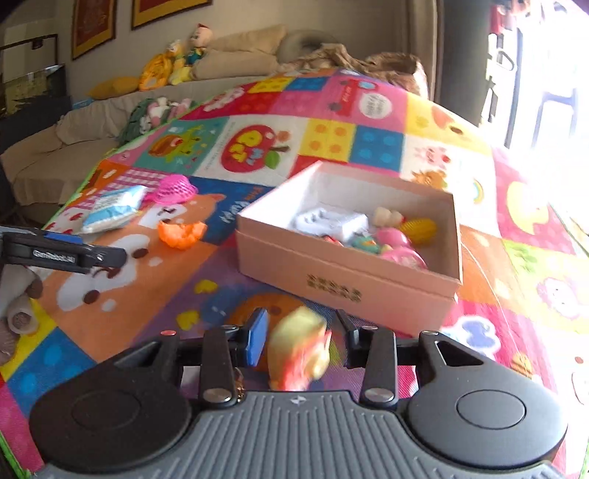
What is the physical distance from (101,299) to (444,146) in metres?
0.61

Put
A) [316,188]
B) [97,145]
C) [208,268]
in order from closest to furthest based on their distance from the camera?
[208,268]
[316,188]
[97,145]

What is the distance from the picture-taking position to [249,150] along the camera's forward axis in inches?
21.11

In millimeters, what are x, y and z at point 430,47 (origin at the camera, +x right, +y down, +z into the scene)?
(408, -625, 606)

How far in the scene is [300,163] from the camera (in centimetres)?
50.6

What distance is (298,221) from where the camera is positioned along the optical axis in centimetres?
34.3

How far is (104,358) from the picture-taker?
18.0 cm

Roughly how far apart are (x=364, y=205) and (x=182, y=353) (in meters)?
0.34

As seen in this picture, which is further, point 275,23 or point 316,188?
point 275,23

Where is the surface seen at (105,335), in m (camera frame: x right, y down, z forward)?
(-0.179, 0.079, 0.200)

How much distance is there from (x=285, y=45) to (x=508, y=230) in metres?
1.24

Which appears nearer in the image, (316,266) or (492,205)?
(316,266)

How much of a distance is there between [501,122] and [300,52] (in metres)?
3.17

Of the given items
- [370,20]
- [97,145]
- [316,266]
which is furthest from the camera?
[97,145]

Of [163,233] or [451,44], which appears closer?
[163,233]

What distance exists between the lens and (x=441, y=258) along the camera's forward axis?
0.944 ft

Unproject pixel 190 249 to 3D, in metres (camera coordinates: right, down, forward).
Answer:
(-0.131, 0.000, 0.315)

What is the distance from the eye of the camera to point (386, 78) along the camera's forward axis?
0.64m

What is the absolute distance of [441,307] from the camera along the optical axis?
191 mm

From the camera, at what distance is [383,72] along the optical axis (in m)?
0.64

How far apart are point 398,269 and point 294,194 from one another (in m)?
0.18

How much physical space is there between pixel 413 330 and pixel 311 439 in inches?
7.80

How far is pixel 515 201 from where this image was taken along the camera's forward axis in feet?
1.34
